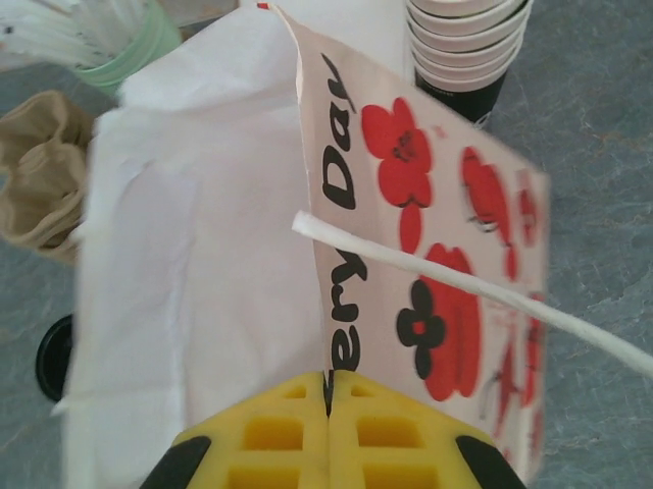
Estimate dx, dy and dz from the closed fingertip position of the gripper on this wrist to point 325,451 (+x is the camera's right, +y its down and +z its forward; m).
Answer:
(-0.001, -0.004, -0.034)

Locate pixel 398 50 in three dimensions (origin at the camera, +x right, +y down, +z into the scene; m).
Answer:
(0.069, -0.195, 0.405)

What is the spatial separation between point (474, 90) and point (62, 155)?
1.387ft

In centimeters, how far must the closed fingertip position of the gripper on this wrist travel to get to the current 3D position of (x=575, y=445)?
32.8

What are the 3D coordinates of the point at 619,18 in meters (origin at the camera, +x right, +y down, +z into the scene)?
(0.292, -0.225, 0.400)

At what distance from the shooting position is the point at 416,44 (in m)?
0.299

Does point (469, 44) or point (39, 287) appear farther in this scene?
point (39, 287)

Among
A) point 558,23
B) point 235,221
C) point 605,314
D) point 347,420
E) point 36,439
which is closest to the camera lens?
point 347,420

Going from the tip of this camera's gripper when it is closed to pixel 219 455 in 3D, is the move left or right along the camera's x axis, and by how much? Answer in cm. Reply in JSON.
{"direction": "left", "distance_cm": 1.7}

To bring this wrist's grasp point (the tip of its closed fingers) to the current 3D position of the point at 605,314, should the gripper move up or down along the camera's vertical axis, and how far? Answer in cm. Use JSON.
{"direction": "down", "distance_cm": 2.7}

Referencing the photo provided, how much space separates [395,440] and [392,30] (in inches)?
17.13

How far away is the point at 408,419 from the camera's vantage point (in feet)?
0.228

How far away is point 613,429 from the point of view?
31.6cm

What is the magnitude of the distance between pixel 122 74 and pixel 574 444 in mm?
512

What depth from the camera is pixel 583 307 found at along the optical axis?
0.344 m

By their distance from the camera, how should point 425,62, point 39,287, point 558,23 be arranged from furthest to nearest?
point 39,287 > point 558,23 > point 425,62

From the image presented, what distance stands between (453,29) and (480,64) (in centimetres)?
4.6

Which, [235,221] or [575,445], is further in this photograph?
[575,445]

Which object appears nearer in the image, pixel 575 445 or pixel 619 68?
pixel 575 445

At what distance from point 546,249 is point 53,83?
732 mm

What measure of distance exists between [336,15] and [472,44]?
9.07 inches

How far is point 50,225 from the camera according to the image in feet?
1.248

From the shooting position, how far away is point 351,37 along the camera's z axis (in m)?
0.433

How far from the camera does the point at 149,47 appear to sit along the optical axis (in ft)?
1.225

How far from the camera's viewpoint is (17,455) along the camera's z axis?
0.463m

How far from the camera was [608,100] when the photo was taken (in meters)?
0.382

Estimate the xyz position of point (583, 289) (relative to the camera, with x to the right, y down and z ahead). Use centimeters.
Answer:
(22.1, 4.3, 34.7)
